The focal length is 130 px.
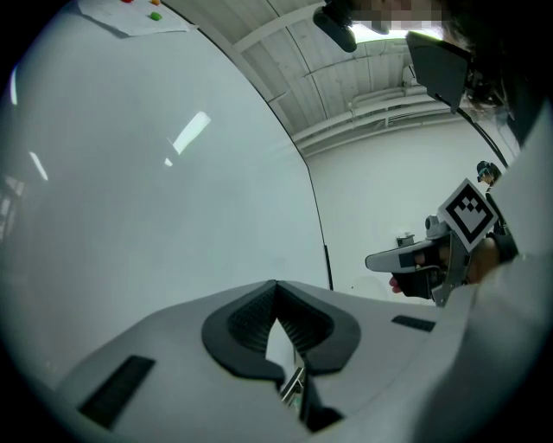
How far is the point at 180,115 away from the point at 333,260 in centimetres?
176.5

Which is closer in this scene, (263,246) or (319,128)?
(263,246)

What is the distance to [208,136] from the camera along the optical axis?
16.1cm

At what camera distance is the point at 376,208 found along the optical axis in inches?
54.18

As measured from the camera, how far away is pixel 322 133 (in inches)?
61.72

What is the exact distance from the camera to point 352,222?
1.499m

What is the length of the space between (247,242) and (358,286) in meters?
1.347

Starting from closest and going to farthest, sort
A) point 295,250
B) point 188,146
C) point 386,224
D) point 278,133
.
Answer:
point 188,146, point 295,250, point 278,133, point 386,224

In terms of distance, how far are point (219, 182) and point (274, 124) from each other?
0.464 metres

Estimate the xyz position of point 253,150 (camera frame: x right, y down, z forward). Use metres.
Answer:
(-0.050, -0.152, 0.270)

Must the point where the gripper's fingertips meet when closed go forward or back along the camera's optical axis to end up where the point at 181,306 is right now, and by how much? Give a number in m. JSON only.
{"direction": "back", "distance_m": 0.053}

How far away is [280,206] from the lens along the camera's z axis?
33.4 centimetres

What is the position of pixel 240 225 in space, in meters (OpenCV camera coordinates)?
(-0.052, 0.010, 0.190)

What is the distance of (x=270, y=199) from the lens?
0.954 ft

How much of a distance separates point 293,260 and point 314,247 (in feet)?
0.848

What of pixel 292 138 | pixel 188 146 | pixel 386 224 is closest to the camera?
pixel 188 146

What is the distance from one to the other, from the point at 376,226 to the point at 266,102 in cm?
164.2

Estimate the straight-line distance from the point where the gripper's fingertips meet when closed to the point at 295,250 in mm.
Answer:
262

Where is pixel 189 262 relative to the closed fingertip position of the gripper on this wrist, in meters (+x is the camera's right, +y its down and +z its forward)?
(-0.092, -0.010, 0.001)

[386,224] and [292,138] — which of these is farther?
[292,138]

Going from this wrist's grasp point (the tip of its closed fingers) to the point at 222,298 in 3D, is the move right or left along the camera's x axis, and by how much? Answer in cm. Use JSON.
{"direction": "left", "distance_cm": 4.2}

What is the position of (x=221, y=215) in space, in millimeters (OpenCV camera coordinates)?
(-70, -5, 161)

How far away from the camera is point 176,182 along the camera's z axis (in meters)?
0.114

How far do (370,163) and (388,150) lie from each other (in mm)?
381

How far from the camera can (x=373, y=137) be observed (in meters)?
1.536

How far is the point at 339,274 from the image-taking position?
1438 mm

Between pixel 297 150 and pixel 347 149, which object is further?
pixel 347 149
